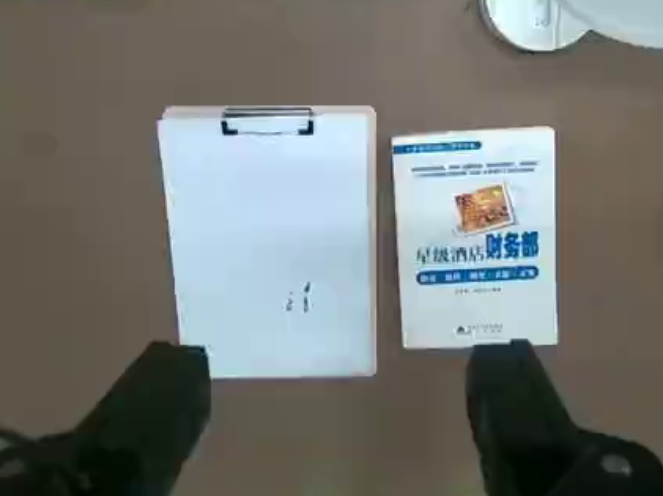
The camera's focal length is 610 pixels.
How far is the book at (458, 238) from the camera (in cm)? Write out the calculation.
Physical span ≈ 16.8 cm
Opposite edges: (397, 240), (554, 235)
Span in pixels = √((554 - 397)² + (240 - 235)²) = 157 px
Distance from the camera = focal length × physical span / span in pixels = 610 × 16.8 / 157 = 65.3 cm
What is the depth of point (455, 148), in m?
0.63
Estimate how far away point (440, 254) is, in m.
0.66
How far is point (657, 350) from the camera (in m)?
0.69
